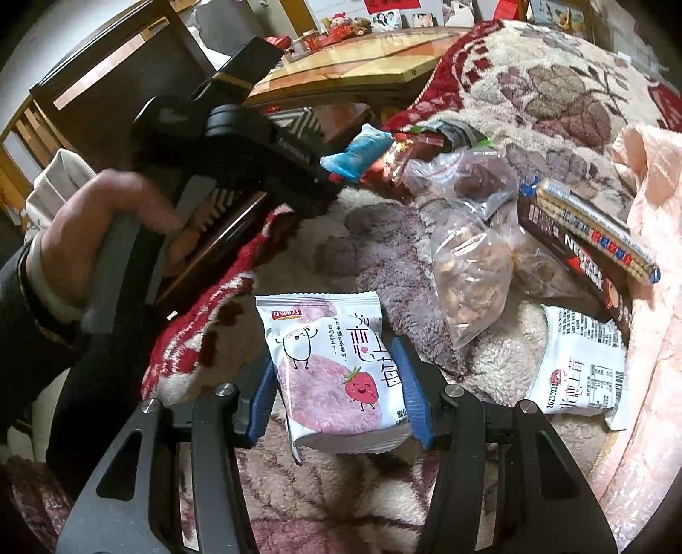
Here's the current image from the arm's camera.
Comparing how far the spot at pixel x=541, y=394 and the spot at pixel x=510, y=151 are from the camera, the farther is the spot at pixel x=510, y=151.
Depth-wise, of the spot at pixel x=462, y=191 and the spot at pixel x=423, y=143, the nearer is the spot at pixel x=462, y=191.
The spot at pixel x=339, y=250 sits deeper in the scene than the spot at pixel x=447, y=323, by 5.5 cm.
The photo places the spot at pixel x=398, y=315 at a depth of 13.8 cm.
